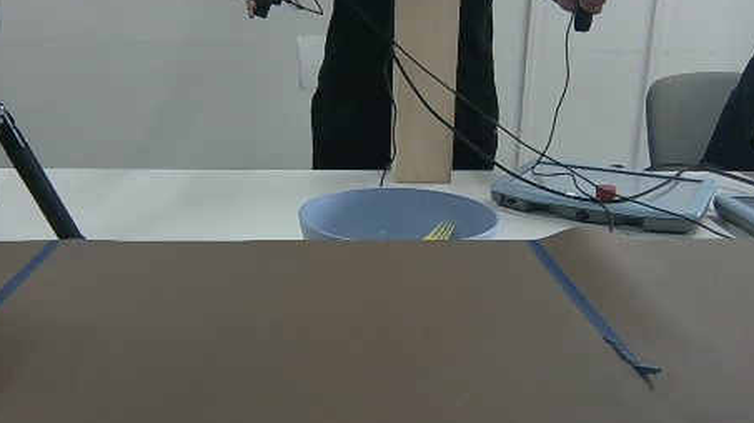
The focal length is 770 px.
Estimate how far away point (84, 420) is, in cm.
38.3
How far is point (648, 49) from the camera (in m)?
2.568
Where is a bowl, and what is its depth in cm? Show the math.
Pixel: (377, 213)
Edges: (300, 213), (495, 213)
Size in pixels = 495 − 300 = 195 px
Physical size ≈ 19.4 cm
Depth = focal length × physical size ÷ size in pixels = 770 × 19.4 ÷ 195 = 76.6 cm
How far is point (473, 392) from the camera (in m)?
0.420
